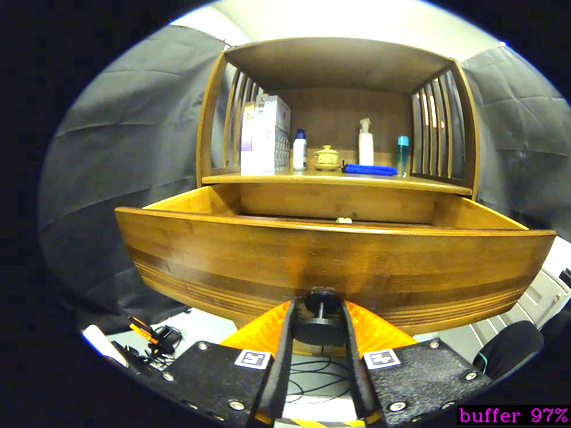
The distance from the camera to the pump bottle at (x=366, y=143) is 503 mm.
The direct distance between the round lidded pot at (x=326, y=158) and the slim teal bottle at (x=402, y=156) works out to 234 mm.
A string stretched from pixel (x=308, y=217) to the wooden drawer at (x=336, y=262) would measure 325 mm.
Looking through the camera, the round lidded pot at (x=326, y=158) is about 512 mm away.
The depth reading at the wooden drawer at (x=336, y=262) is 131 mm.
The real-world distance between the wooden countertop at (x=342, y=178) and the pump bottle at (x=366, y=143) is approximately 298 mm.
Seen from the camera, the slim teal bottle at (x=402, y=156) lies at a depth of 478 mm.
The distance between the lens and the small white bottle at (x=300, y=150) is 523 mm.
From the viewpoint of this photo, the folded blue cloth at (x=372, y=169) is 454 mm away.
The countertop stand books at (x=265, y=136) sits 482 mm from the camera.
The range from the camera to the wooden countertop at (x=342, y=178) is 303 mm.
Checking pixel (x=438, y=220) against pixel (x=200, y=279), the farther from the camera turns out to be pixel (x=438, y=220).
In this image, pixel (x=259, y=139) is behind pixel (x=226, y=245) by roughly 345 mm.
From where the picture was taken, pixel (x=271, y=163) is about 502 mm away.
